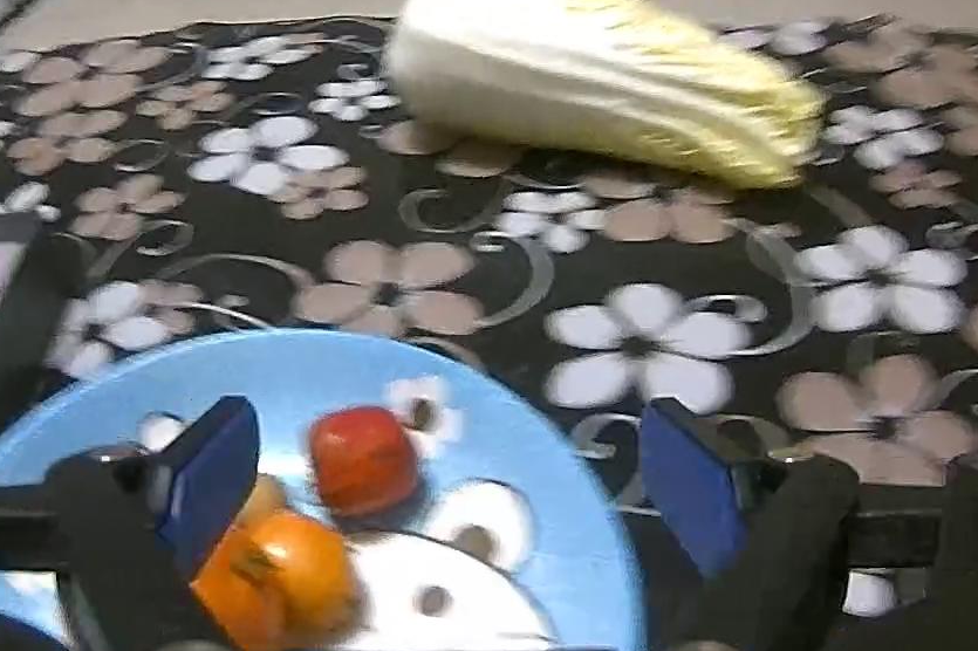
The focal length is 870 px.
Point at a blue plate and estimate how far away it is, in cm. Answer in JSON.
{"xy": [504, 484], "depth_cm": 24.9}
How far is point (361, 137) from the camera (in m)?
0.446
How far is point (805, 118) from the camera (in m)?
0.367
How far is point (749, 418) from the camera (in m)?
0.283
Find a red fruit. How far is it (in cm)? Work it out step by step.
Pixel: (361, 446)
Edge pixels: (352, 407), (375, 512)
Size in the image = √((375 - 352)² + (512 - 407)²) = 107 px
Actual size ≈ 3.2 cm
Distance from the camera = focal length × actual size / size in the image = 870 × 3.2 / 107 = 26.0 cm
